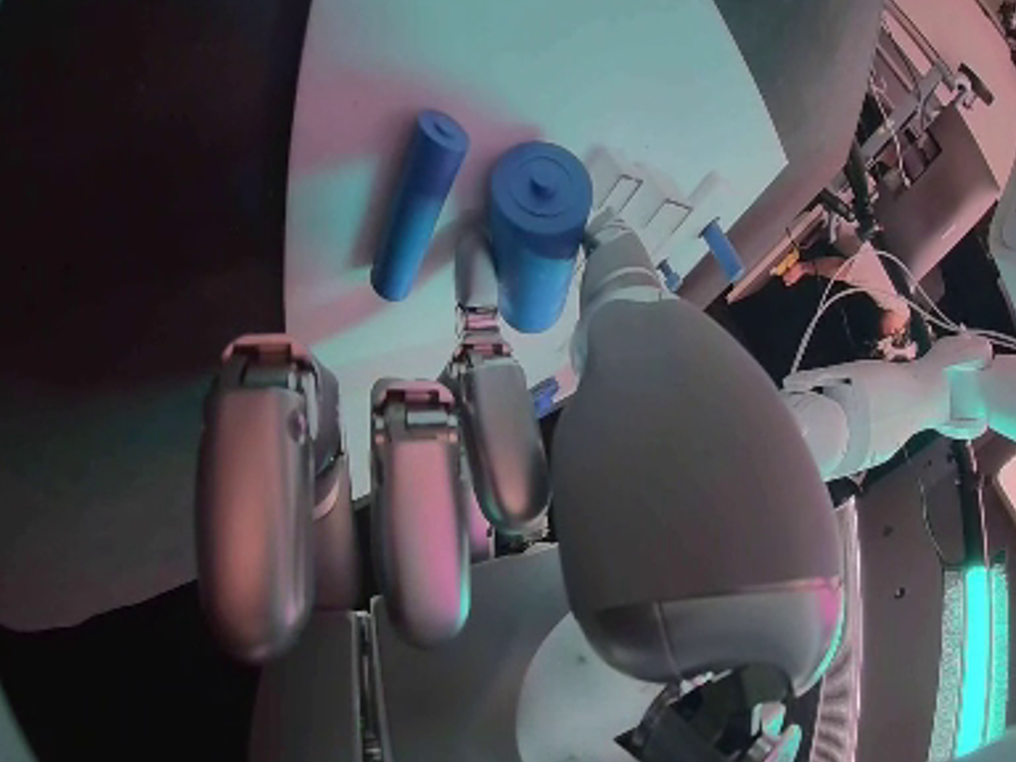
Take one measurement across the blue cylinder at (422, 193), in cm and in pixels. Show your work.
Real size ≈ 4.8 cm
Opposite edges: (390, 297), (447, 118)
Size in the image = √((447 − 390)² + (297 − 118)²) = 188 px
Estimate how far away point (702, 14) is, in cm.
10.4
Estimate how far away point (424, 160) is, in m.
0.08
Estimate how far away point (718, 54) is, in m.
0.13
